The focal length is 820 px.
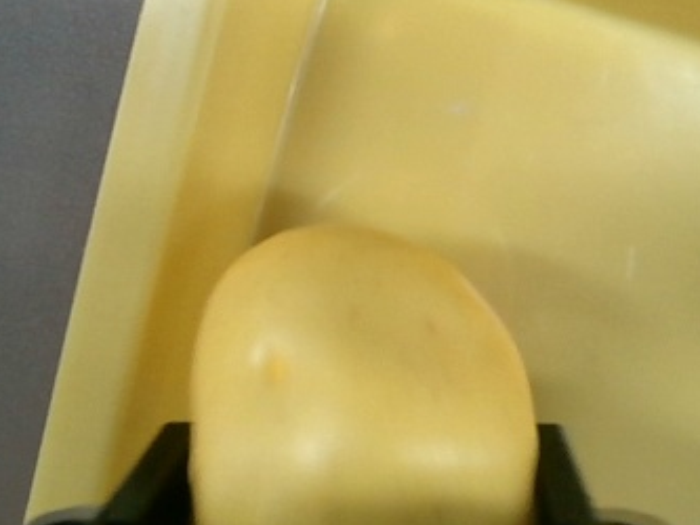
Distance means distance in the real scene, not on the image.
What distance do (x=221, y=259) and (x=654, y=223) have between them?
9.6 centimetres

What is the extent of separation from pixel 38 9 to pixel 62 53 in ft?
0.035

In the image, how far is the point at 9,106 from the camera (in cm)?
19.0

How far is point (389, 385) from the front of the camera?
136 mm

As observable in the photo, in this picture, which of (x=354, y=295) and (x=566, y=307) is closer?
(x=354, y=295)

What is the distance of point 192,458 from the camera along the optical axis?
0.145 meters

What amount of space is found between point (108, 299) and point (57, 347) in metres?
0.041

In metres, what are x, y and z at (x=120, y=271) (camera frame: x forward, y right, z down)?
(0.174, -0.047, 0.002)

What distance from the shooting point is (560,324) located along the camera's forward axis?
180 millimetres

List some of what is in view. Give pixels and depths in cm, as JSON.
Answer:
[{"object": "potato", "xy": [364, 442], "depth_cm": 13.2}]

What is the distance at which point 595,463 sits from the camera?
185mm

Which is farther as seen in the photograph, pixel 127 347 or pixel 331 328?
pixel 127 347

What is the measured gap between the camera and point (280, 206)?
0.187m

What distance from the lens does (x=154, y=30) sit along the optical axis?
0.521 feet

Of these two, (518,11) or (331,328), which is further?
(518,11)

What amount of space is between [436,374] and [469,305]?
17 mm

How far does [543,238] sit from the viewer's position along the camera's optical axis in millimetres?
176

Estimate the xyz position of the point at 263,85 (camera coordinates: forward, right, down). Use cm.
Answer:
(17.4, -1.8, -3.8)
